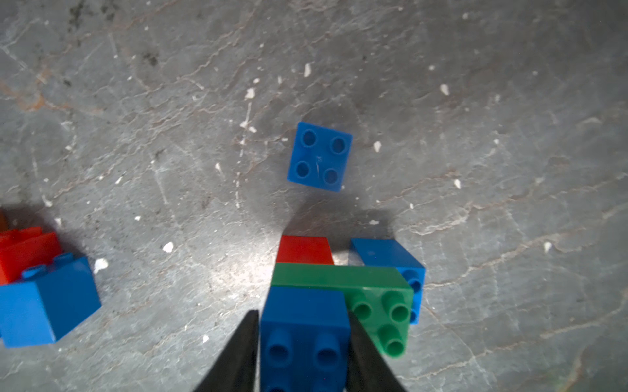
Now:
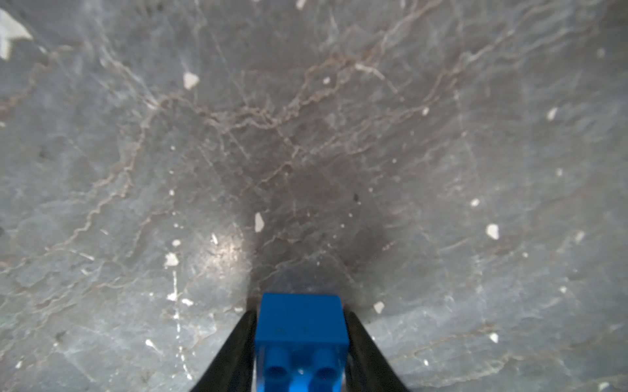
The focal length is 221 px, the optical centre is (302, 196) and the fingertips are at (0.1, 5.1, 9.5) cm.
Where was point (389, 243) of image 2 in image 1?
[383, 92]
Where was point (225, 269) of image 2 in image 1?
[281, 104]
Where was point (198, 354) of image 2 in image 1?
[249, 181]
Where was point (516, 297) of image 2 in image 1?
[466, 145]
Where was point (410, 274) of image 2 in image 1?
[397, 118]
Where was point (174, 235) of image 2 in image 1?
[256, 75]
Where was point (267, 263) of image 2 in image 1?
[308, 101]
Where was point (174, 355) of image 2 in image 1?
[232, 180]
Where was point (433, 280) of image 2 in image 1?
[412, 125]
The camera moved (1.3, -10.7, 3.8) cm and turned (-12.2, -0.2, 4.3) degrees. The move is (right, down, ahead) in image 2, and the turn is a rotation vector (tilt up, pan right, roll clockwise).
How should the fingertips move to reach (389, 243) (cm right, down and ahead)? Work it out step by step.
In image 1: (383, 92)
Lens distortion: small
Without the rotation = (383, 92) rotated by (12.2, 0.2, -4.3) degrees = (384, 20)
Shift in y = 20 - 243 = -223 px
Pixels from centre = 20 - 196 = -176 px
Depth = (focal length * move down - pixels from centre * move ahead) / shift = (221 * (-10.7) - (-176) * 3.8) / (-223) = (-2364.7 - (-668.8)) / (-223) = -1695.9 / (-223) = 7.6 cm
Right of the camera = (x - centre x) * depth / focal length = (389 - 302) * 7.6 / 221 = 3.0 cm
Down from the camera = (y - centre y) * depth / focal length = (243 - 196) * 7.6 / 221 = 1.6 cm
Offset = (right, down, depth) - fingertips = (3.0, 1.6, 7.6) - (0.1, 5.1, 9.5) = (2.9, -3.5, -1.9) cm
Between the fingers? no
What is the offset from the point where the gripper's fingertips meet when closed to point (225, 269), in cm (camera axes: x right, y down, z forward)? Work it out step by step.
In image 1: (281, 104)
Lens distortion: small
Without the rotation = (281, 104) rotated by (12.2, 0.2, -4.3) degrees = (270, 45)
Shift in y = 45 - 269 = -224 px
Pixels from centre = 45 - 196 = -151 px
Depth = (focal length * move down - pixels from centre * move ahead) / shift = (221 * (-10.7) - (-151) * 3.8) / (-224) = (-2364.7 - (-573.8)) / (-224) = -1790.9 / (-224) = 8.0 cm
Right of the camera = (x - centre x) * depth / focal length = (225 - 302) * 8.0 / 221 = -2.8 cm
Down from the camera = (y - centre y) * depth / focal length = (269 - 196) * 8.0 / 221 = 2.6 cm
Offset = (right, down, depth) - fingertips = (-2.8, 2.6, 8.0) - (0.1, 5.1, 9.5) = (-2.9, -2.5, -1.5) cm
Between the fingers? no
